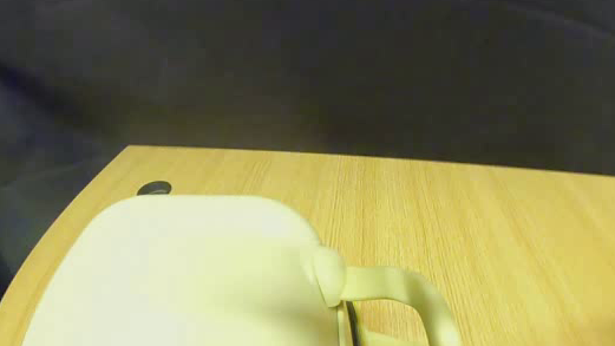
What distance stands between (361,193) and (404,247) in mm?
126

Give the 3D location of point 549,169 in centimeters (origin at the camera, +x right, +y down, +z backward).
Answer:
(41.7, -1.2, -56.0)

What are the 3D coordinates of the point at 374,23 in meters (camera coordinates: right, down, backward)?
(0.069, -0.211, -0.432)

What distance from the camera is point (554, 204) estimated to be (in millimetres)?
506

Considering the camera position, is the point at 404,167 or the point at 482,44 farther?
the point at 404,167

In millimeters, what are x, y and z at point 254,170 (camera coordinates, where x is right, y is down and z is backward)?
(-87, -5, -612)

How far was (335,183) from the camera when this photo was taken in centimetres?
57.5

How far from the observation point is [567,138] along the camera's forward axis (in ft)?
1.642

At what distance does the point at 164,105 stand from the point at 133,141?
0.118 metres

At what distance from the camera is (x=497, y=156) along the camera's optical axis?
549 millimetres

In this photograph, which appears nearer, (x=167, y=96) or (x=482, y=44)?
(x=482, y=44)

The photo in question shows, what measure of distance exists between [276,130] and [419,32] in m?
0.263

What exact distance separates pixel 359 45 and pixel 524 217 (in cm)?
37.1

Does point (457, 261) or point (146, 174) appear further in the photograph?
point (146, 174)

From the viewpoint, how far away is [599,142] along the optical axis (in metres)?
0.490

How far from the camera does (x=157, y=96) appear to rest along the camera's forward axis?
556 mm

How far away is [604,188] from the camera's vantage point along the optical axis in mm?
524

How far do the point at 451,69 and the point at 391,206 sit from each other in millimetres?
237

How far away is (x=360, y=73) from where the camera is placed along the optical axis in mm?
487

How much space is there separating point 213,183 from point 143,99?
194mm

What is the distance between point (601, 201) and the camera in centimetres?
49.7
